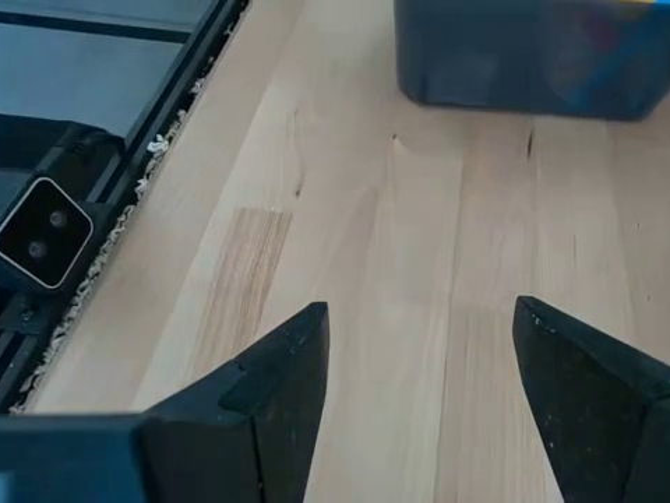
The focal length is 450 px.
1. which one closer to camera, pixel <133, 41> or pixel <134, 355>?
pixel <134, 355>
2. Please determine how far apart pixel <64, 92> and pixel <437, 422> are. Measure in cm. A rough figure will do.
roughly 172 cm
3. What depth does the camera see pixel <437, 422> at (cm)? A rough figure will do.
roughly 20 cm
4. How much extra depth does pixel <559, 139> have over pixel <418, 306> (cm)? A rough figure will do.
roughly 6 cm
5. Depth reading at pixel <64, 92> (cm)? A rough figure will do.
roughly 154 cm
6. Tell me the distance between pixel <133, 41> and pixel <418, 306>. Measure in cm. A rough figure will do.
roughly 180 cm
